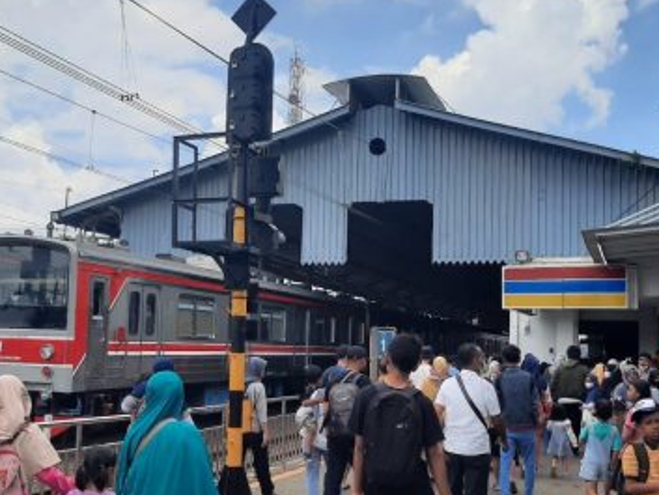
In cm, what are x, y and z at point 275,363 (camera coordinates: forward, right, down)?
(2139, -128, 273)

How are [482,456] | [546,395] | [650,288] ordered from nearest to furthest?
[482,456] → [546,395] → [650,288]

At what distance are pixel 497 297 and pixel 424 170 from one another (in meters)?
15.8

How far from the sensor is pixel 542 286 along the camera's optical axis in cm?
1807

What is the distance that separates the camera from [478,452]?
6.99m

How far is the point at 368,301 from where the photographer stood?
29.4m

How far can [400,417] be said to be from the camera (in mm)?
4972

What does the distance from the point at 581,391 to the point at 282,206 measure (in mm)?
13325

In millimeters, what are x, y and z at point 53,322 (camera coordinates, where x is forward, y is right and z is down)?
(13236, -4098, 1106)

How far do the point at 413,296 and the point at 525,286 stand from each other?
16.2m

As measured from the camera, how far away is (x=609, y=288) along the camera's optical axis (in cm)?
1742

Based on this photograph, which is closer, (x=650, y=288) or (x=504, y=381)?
(x=504, y=381)

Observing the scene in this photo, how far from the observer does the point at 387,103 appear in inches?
890

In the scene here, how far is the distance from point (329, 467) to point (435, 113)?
48.2ft

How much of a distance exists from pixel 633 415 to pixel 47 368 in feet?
31.5

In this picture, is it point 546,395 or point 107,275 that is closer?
point 546,395

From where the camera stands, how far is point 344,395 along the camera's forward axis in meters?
7.32

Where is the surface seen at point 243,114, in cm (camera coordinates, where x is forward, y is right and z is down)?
(814, -77, -118)

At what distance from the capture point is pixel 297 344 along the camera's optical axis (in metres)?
22.6

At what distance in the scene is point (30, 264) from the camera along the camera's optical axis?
1352cm

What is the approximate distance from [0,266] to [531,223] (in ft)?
39.8

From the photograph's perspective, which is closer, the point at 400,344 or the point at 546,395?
the point at 400,344

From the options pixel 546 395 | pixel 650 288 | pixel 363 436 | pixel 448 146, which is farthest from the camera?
pixel 448 146
